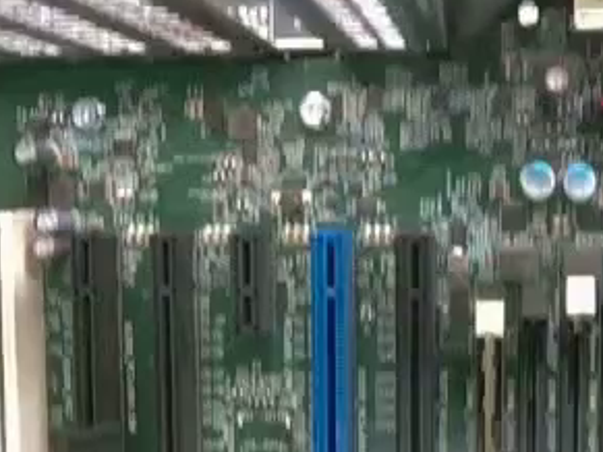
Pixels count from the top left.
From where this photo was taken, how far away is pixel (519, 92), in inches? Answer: 7.6 inches.
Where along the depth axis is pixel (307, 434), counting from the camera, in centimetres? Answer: Roughly 21.0 centimetres.
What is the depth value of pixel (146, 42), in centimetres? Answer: Maybe 18.9 centimetres.
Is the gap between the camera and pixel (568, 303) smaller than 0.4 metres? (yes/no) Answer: Yes.
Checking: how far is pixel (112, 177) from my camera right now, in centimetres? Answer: Estimated at 21.8 centimetres.
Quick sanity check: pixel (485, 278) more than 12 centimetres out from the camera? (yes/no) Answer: Yes.
